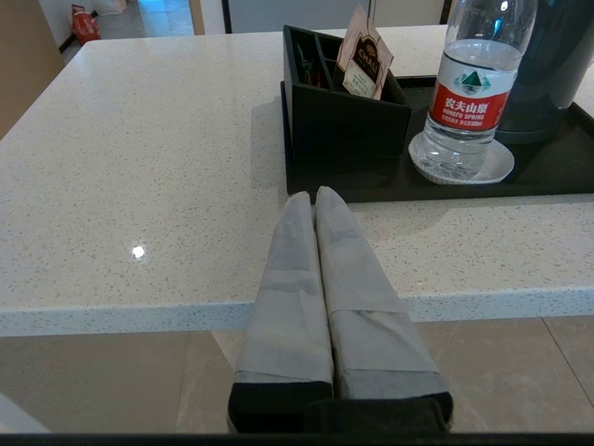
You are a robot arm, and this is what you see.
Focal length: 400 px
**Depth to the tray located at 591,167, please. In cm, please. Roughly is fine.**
43 cm.

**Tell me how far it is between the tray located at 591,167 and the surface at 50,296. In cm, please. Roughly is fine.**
53 cm.

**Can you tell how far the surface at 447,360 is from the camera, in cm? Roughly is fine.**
117 cm.

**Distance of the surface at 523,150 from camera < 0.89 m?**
Yes.

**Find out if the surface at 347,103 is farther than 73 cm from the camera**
No.

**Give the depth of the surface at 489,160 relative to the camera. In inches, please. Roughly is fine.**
16 in.

